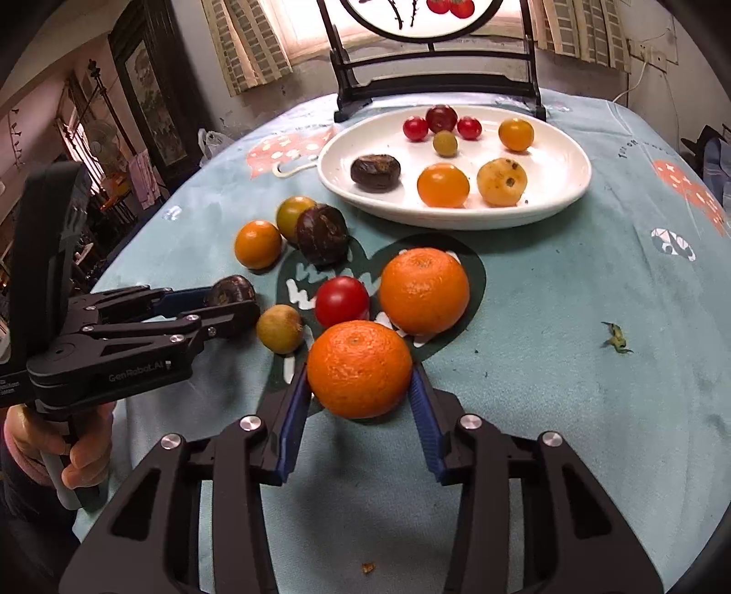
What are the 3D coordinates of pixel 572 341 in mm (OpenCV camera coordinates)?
(110, 22, 115)

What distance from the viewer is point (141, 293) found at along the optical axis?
0.489ft

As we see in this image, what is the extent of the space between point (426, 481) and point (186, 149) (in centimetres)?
177.1

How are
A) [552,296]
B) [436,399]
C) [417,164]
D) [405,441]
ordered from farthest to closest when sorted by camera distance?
[417,164]
[552,296]
[405,441]
[436,399]

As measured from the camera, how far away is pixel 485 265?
16.3 centimetres

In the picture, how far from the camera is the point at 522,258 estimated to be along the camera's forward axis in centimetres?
15.8

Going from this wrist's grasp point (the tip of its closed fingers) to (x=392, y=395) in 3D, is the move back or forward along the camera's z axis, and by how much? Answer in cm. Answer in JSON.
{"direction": "back", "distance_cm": 2.3}

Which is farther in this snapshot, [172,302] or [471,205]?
[471,205]

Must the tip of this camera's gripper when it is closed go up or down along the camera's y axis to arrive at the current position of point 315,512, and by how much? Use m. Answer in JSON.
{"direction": "down", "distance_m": 0.060}

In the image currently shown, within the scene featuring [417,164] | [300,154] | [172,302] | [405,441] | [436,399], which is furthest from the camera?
[300,154]

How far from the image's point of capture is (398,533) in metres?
0.086

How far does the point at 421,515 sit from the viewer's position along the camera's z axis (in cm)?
8.9

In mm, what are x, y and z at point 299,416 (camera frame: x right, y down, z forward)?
(-22, 42, 92)

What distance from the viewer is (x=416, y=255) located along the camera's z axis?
0.136 m

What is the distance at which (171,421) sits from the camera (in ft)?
0.473

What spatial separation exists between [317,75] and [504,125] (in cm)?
111.2

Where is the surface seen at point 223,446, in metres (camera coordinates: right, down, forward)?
(-0.038, 0.040, 0.062)

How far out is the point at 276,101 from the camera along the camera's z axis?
108.1 centimetres

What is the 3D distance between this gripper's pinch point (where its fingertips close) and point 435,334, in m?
0.040

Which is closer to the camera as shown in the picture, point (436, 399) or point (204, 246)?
point (436, 399)

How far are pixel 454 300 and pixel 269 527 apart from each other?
14.2 centimetres

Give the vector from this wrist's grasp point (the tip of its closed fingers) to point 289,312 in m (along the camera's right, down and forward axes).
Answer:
(-0.042, -0.029, 0.027)

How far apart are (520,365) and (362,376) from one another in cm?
7.9

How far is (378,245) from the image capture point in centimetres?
19.3

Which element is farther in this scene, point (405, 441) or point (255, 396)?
point (255, 396)

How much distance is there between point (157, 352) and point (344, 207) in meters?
0.188

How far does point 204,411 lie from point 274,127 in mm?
572
